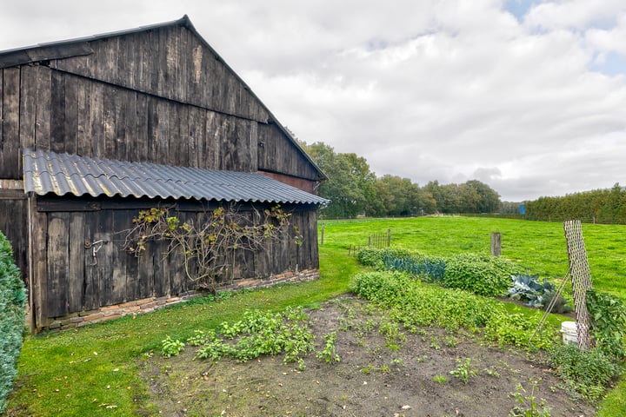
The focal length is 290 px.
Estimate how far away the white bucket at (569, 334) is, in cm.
466.0
